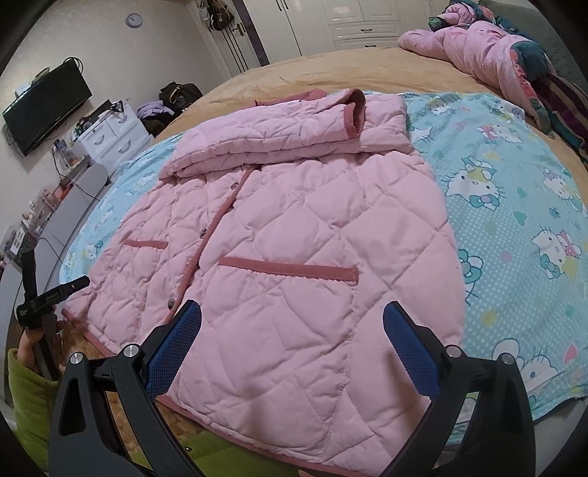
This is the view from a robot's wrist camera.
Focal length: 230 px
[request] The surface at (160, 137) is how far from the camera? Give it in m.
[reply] Its depth is about 0.883 meters.
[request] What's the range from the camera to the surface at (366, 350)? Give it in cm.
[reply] Depth: 13.6 centimeters.
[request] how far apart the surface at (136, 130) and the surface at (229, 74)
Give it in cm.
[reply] About 217.2 centimeters apart.
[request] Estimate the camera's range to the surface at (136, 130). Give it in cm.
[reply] Approximately 134.4 centimeters.
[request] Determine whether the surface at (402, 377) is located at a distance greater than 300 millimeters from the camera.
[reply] no
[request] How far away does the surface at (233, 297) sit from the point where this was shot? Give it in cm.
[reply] 19.7 centimeters, roughly.
